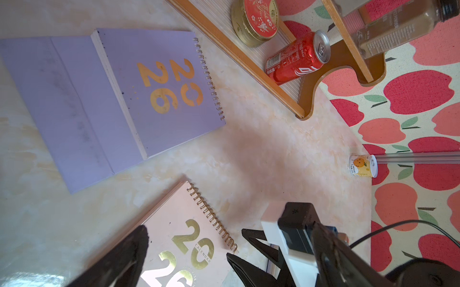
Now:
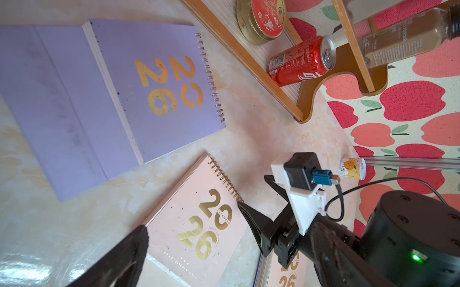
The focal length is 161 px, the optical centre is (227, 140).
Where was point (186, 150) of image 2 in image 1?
[188, 146]
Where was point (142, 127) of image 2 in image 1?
[145, 123]
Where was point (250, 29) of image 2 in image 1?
[245, 32]
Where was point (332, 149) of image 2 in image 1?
[339, 147]
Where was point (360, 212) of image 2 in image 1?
[377, 213]
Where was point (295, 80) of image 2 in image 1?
[292, 77]
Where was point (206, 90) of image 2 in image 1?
[205, 90]
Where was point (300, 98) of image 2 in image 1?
[301, 96]
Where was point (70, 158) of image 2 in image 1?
[79, 153]
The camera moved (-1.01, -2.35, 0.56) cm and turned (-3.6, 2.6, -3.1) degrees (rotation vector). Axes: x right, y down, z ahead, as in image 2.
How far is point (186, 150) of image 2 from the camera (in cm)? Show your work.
In image 1: (188, 146)
Lens distortion: small
With the camera's turn undone = (188, 146) rotated by (3.6, -2.6, 3.1) degrees = (180, 134)
Disparity in y = 134 - 150 = -16 px
Pixels from centre = 134 - 140 = -6 px
Depth = (focal length × move down - pixels from centre × move ahead) / disparity = (161 × (-2.35) - (-6) × 0.56) / (-16) = (-378.35 - (-3.36)) / (-16) = -374.99 / (-16) = 23.4 cm
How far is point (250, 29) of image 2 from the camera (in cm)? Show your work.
In image 1: (245, 32)
Lens distortion: small, but non-square pixels can throw off triangulation
Estimated depth ≈ 29.6 cm
